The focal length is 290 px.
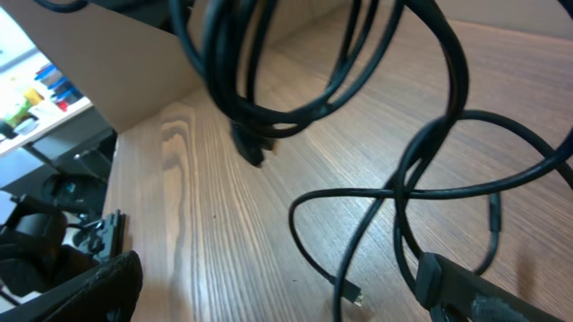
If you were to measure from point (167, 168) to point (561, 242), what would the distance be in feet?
1.948

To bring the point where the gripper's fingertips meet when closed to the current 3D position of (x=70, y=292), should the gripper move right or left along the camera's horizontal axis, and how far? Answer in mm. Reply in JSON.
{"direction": "left", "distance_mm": 48}

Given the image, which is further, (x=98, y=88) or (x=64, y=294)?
(x=98, y=88)

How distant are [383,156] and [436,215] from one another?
109mm

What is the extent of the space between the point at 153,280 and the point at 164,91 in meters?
0.584

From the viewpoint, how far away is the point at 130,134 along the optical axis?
811mm

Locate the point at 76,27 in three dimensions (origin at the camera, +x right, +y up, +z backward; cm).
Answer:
(-49.2, 31.7, -68.3)

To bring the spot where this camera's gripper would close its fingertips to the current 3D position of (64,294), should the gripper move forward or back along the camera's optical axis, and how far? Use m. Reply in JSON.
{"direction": "back", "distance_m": 0.031}

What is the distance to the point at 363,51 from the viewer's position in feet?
2.015

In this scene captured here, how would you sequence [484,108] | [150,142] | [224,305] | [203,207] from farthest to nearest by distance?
[150,142] → [203,207] → [484,108] → [224,305]

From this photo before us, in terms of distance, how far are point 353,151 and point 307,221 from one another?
12.6 cm

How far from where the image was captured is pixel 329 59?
65.1cm

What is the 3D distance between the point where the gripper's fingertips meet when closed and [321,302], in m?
0.228

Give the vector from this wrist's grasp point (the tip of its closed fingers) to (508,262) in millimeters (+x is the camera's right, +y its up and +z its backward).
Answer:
(198, -55, -158)

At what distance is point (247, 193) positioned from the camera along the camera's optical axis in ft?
1.470

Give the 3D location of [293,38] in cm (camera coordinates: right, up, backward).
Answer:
(2.8, 35.2, -83.1)

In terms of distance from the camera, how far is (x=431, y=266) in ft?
0.293

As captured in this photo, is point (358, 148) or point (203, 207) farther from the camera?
point (203, 207)

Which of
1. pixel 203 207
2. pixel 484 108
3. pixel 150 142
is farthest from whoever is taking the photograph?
pixel 150 142

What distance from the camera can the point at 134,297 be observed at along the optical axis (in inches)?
3.59

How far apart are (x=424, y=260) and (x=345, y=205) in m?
0.271

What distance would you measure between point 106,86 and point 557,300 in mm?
931

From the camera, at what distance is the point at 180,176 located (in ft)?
1.825

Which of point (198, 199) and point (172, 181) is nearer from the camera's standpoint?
point (198, 199)

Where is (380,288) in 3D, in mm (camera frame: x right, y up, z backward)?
(94, -124, -278)

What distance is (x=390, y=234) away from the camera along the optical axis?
313 mm

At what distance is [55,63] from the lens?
71.1 cm
